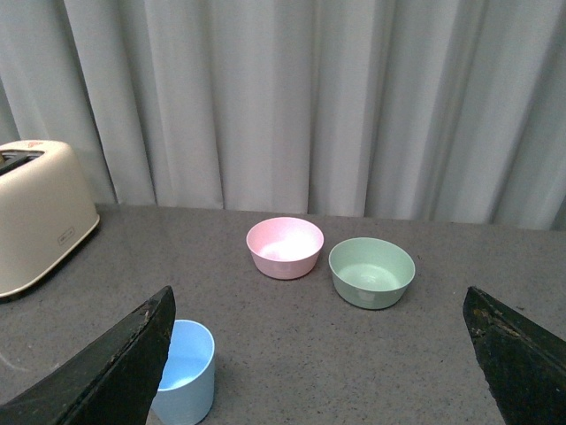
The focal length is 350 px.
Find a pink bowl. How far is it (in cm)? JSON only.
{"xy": [284, 243], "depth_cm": 59.8}
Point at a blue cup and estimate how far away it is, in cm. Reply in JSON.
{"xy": [183, 398], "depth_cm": 30.3}
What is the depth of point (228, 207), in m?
0.74
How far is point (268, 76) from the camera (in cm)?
57.0
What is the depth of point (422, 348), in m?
0.42
